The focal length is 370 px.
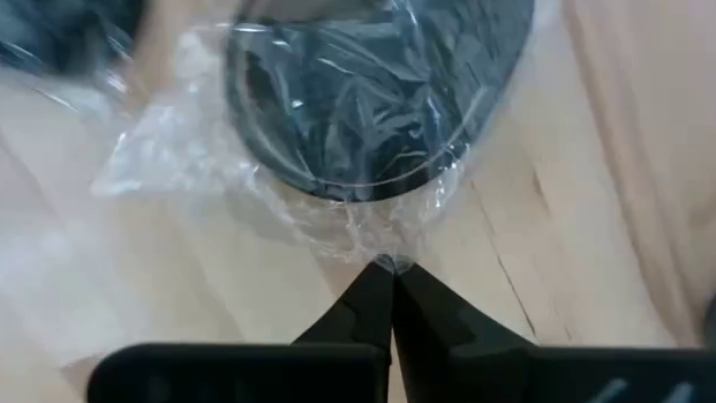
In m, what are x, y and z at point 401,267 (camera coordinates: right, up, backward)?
(0.011, -0.016, -0.094)

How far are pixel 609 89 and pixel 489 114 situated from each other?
4.2 centimetres

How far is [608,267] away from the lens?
0.479 feet

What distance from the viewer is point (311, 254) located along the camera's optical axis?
0.15m

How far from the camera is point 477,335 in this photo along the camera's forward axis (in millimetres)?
61

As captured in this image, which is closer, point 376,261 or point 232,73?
point 376,261

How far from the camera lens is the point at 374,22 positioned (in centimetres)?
12.4

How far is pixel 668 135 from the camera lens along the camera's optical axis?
0.437ft

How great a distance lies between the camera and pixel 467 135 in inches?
5.26

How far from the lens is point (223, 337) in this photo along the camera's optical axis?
0.531 feet

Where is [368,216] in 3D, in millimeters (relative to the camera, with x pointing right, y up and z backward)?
(4, -6, -145)

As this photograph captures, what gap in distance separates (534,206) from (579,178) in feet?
0.06

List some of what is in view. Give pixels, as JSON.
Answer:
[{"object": "clear wrapper", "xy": [351, 231]}]

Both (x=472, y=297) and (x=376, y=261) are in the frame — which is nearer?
(x=376, y=261)

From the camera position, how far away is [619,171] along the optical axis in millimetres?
137

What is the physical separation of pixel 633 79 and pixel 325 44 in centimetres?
10.7

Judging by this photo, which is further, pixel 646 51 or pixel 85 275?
pixel 85 275

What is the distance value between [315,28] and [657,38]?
115 millimetres
